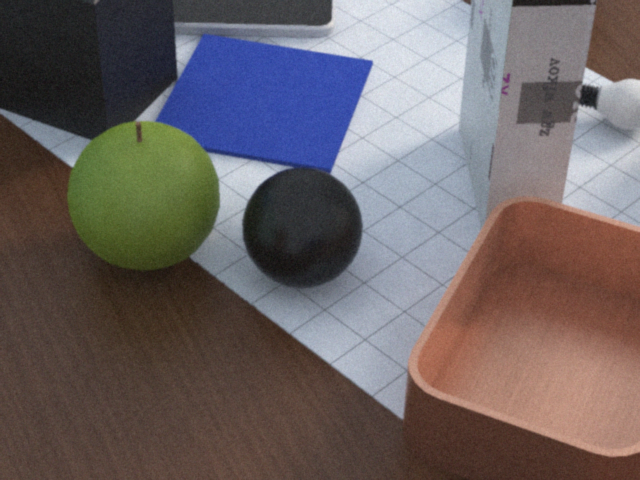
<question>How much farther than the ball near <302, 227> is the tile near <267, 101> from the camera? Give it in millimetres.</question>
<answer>Approx. 143 millimeters.</answer>
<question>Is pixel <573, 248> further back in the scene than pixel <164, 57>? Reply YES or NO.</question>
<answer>NO.</answer>
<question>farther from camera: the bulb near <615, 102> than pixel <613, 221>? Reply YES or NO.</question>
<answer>YES.</answer>
